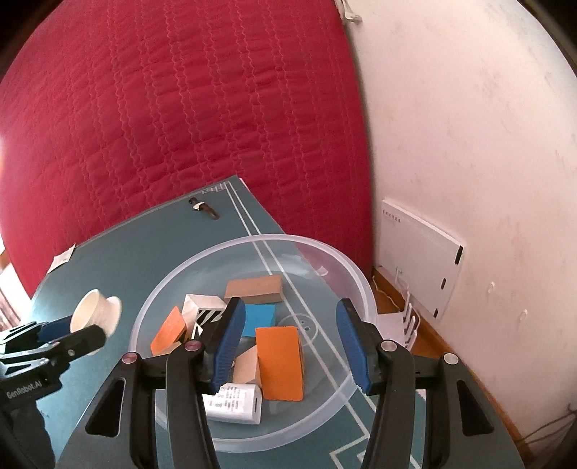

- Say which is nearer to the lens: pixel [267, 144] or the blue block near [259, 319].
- The blue block near [259, 319] is closer to the camera.
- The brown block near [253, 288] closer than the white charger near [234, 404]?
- no
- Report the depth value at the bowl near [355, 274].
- Roughly 18.8 centimeters.
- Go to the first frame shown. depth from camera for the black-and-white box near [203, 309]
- Around 19.5 centimeters.
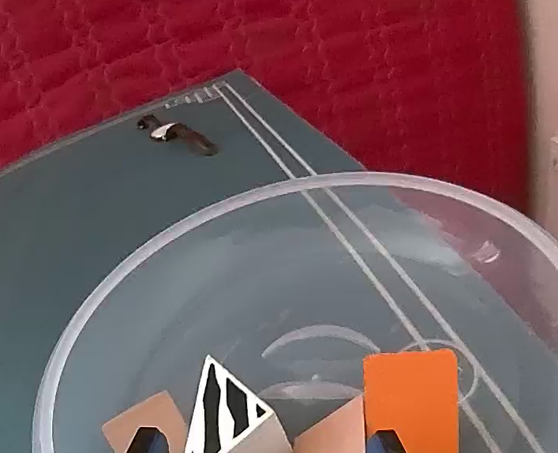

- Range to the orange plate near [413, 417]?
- Maybe 13.9 centimeters.
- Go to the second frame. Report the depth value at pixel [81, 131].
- Estimated at 63.2 centimeters.
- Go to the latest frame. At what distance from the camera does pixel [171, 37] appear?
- That's 63.3 centimeters.
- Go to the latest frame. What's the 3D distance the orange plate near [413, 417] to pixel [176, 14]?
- Somewhere around 62.6 centimeters.
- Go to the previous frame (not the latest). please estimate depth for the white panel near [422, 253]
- About 68.5 centimeters from the camera.
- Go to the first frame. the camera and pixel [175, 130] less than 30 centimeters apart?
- no
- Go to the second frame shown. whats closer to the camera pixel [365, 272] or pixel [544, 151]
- Looks like pixel [365, 272].
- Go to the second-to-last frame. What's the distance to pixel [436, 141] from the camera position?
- 47.9 centimeters or so.
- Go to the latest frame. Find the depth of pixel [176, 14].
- Pixel [176, 14] sits about 62.1 centimeters away.
